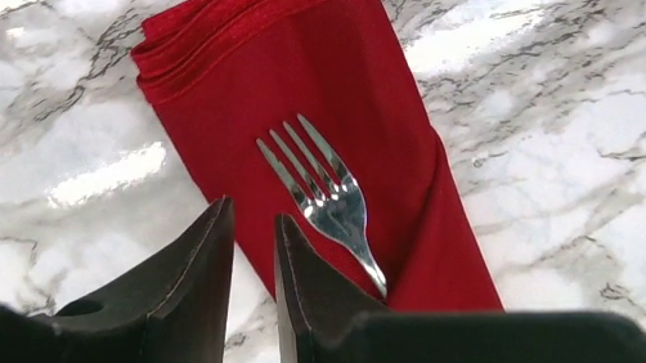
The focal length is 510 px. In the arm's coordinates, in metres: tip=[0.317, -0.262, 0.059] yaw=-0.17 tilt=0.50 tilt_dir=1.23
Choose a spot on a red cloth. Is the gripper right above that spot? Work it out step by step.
Red cloth: pixel (287, 37)
Spot straight below the gripper: (240, 174)
Offset right in the picture ≈ 0.017 m
Offset up in the picture ≈ 0.050 m
Picture right, in the arm's axes = (cos(yaw), sin(yaw)) = (cos(-0.17), sin(-0.17)) = (0.986, -0.169)
Picture up, in the arm's axes = (-sin(yaw), cos(yaw)) = (0.169, 0.986)
Move = offset right × picture right + offset up × picture up = 0.017 × (0.986, -0.169) + 0.050 × (0.169, 0.986) = (0.025, 0.046) m
New position = tip + move = (0.317, -0.262) + (0.025, 0.046) = (0.342, -0.216) m
Distance to move = √(0.025² + 0.046²) = 0.052 m
Lined up (within 0.02 m)? 0.052 ≥ 0.02, so no
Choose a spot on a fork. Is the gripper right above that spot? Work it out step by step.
Fork: pixel (333, 207)
Spot straight below the gripper: (240, 174)
Offset right in the picture ≈ 0.035 m
Offset up in the picture ≈ -0.014 m
Picture right, in the arm's axes = (cos(yaw), sin(yaw)) = (cos(-0.17), sin(-0.17)) = (0.986, -0.169)
Picture up, in the arm's axes = (-sin(yaw), cos(yaw)) = (0.169, 0.986)
Move = offset right × picture right + offset up × picture up = 0.035 × (0.986, -0.169) + (-0.014) × (0.169, 0.986) = (0.032, -0.020) m
New position = tip + move = (0.317, -0.262) + (0.032, -0.020) = (0.349, -0.282) m
Distance to move = √(0.032² + (-0.020)²) = 0.038 m
Lined up (within 0.02 m)? 0.038 ≥ 0.02, so no
